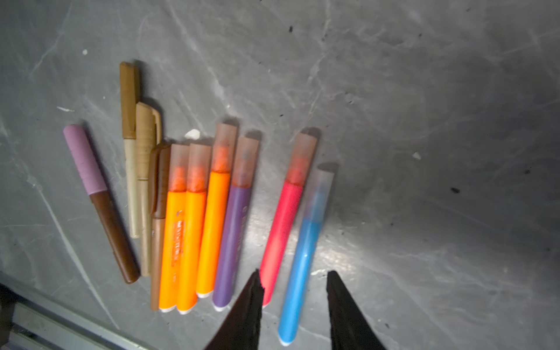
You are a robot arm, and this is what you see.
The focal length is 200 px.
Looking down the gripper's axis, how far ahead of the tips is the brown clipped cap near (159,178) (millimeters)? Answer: The brown clipped cap near (159,178): 75 mm.
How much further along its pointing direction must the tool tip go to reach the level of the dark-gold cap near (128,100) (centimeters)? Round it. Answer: Looks like 10 cm.
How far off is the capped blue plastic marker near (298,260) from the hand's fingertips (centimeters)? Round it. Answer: About 6 cm from the capped blue plastic marker near (298,260).
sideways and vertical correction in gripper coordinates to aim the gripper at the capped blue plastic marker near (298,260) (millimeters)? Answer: To center the capped blue plastic marker near (298,260) on the tool axis, the gripper moves 6 mm right and 37 mm down.
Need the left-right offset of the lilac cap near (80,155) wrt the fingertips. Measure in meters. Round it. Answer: Should be 0.18 m left.
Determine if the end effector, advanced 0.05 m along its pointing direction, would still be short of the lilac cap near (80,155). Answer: yep
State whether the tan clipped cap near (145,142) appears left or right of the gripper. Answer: For the tan clipped cap near (145,142), it's left.
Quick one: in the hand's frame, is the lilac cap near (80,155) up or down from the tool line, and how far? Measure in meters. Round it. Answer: The TCP, moving up or down in the end effector's frame to center on the lilac cap near (80,155), needs to go 0.02 m up.
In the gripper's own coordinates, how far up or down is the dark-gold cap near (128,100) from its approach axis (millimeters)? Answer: The up/down offset of the dark-gold cap near (128,100) from the tool axis, in the tool frame, is 64 mm up.
